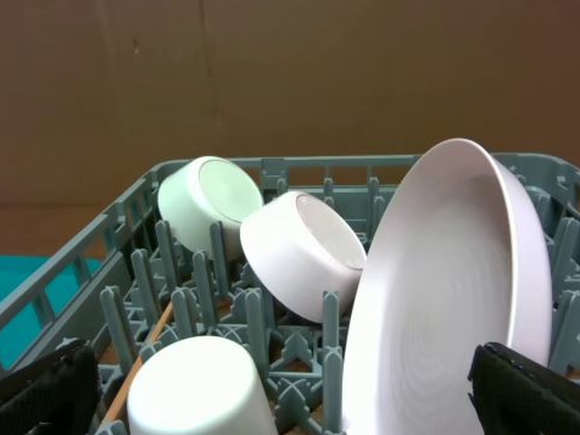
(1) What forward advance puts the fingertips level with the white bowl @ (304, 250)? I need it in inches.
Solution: Around 7.2 inches forward.
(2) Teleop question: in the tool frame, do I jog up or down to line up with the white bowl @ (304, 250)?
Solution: Move the gripper down.
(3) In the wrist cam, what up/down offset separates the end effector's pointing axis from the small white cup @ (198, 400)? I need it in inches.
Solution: Jog 2.3 inches down.
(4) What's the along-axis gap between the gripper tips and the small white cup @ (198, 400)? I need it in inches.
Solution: Close to 1.5 inches.
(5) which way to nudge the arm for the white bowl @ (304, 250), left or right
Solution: Looks like right.
